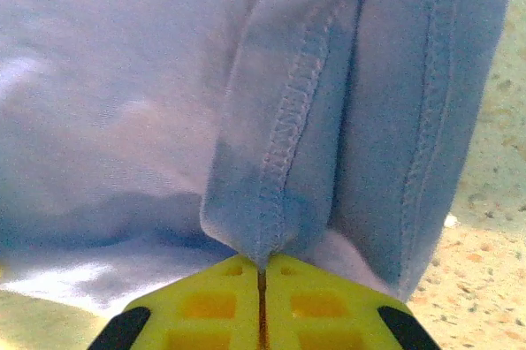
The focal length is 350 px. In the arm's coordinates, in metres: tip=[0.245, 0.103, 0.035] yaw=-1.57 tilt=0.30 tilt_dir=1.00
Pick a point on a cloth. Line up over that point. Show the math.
Cloth: at (197, 94)
Spot straight below the gripper: (280, 222)
Error right in the image ≈ -0.027 m
Error up in the image ≈ 0.043 m
Image right, in the arm's axes = (cos(yaw), sin(yaw)) = (cos(-1.57), sin(-1.57)) = (0.001, -1.000)
Image up, in the arm's axes = (-sin(yaw), cos(yaw)) = (1.000, 0.001)
Move = error right * image right + error up * image up = -0.027 * (0.001, -1.000) + 0.043 * (1.000, 0.001) = (0.043, 0.027) m
New position = tip + move = (0.245, 0.103) + (0.043, 0.027) = (0.288, 0.130) m
Distance to move = sqrt(0.043^2 + 0.027^2) = 0.051 m
Lined up before the move (within 0.02 m)? 0.051 >= 0.02, so no
